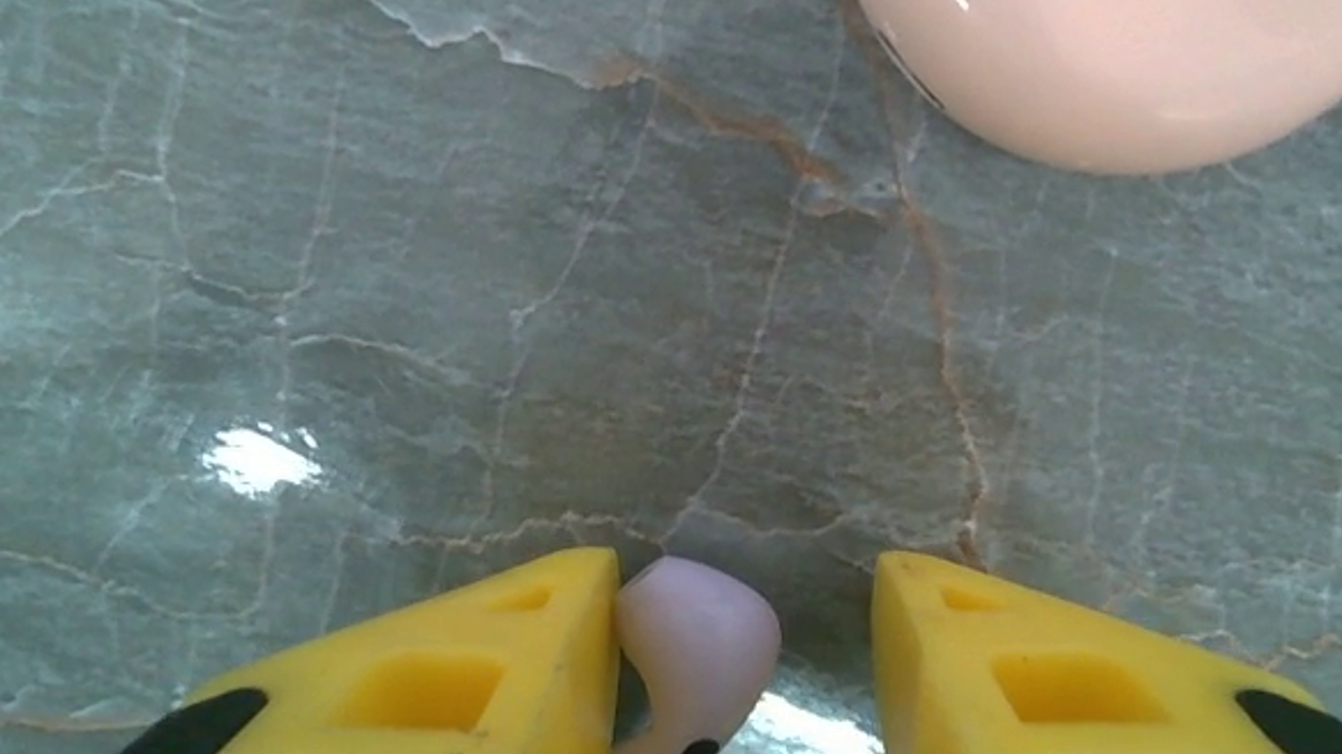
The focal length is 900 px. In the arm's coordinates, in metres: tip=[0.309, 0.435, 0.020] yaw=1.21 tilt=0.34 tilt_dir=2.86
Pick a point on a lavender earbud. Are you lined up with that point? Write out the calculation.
Lavender earbud: at (699, 635)
Spot straight below the gripper: (750, 592)
Offset right in the picture: about -0.005 m
Offset up in the picture: about 0.001 m
Picture right, in the arm's axes = (cos(yaw), sin(yaw)) = (cos(1.21), sin(1.21)) = (0.353, 0.936)
Picture up, in the arm's axes = (-sin(yaw), cos(yaw)) = (-0.936, 0.353)
Move = offset right * picture right + offset up * picture up = -0.005 * (0.353, 0.936) + 0.001 * (-0.936, 0.353) = (-0.003, -0.004) m
New position = tip + move = (0.309, 0.435) + (-0.003, -0.004) = (0.306, 0.431) m
Distance to move = sqrt((-0.003)^2 + (-0.004)^2) = 0.005 m
Lined up (within 0.02 m)? 0.005 < 0.02, so yes
